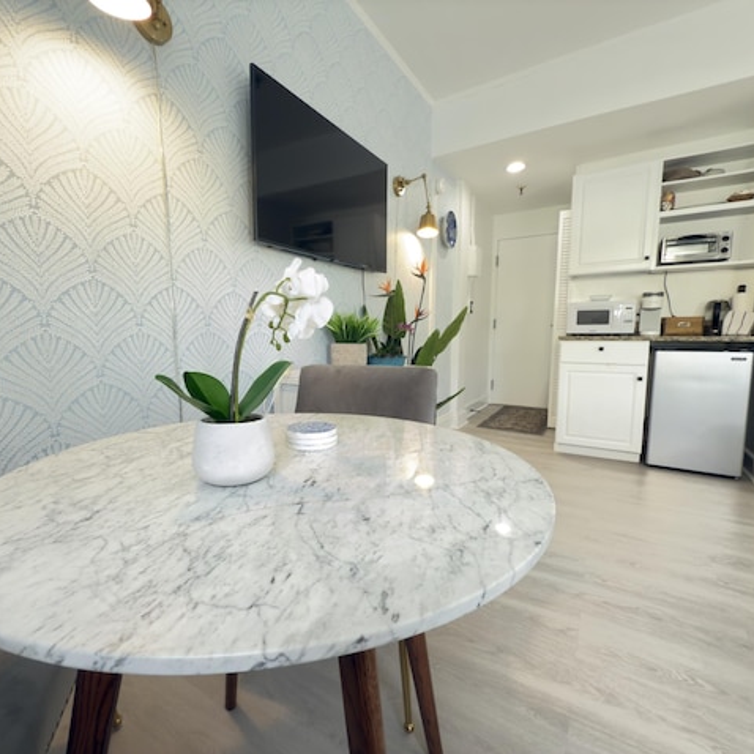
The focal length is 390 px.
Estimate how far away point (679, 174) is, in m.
2.938
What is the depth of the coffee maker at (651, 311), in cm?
295.1
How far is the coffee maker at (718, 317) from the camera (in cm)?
284.7
